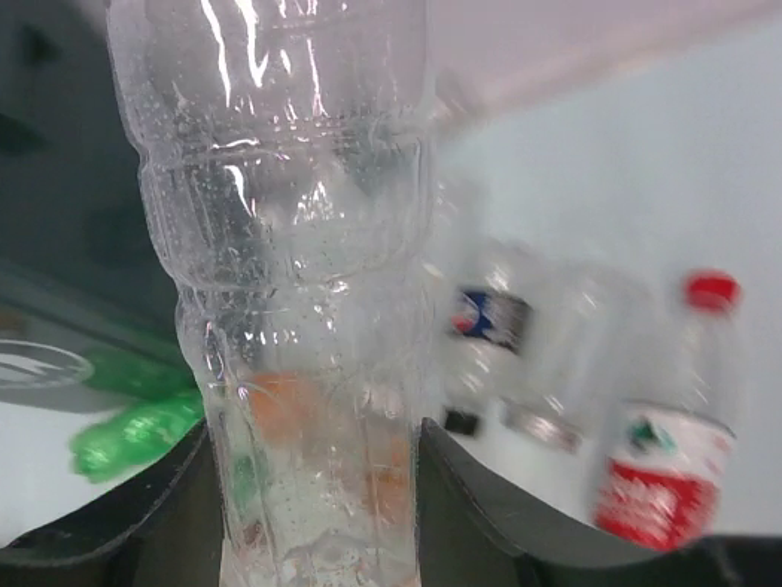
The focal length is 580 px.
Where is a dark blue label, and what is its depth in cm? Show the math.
Pixel: (490, 316)
Endpoints: (456, 307), (525, 328)
Size in the image = √((525 - 456)² + (328 - 307)²) = 72 px
True size ≈ 5.4 cm
Distance = focal length × true size / size in the image = 580 × 5.4 / 72 = 43.5 cm
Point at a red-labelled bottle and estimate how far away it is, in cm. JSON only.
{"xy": [659, 495], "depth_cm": 35.0}
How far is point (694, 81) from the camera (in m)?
0.474
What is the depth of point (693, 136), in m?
0.462
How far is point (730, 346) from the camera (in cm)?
39.5
